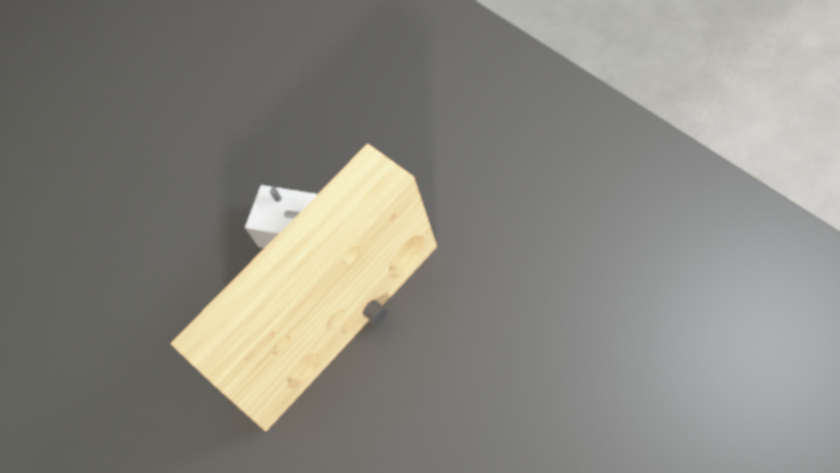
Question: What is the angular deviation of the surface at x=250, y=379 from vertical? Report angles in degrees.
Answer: About 0°.

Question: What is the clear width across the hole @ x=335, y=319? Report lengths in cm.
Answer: About 2cm.

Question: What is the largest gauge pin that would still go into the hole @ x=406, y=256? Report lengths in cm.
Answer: About 4cm.

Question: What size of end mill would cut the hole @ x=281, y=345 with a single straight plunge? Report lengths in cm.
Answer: About 2cm.

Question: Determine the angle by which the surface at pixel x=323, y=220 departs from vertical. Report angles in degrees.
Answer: About 90°.

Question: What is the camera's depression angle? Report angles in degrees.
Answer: About 62°.

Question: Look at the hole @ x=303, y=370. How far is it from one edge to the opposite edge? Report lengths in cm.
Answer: About 4cm.

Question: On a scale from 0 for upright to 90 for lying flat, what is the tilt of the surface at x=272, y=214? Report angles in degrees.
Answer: About 90°.

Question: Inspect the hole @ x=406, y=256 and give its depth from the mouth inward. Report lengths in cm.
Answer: About 1cm.

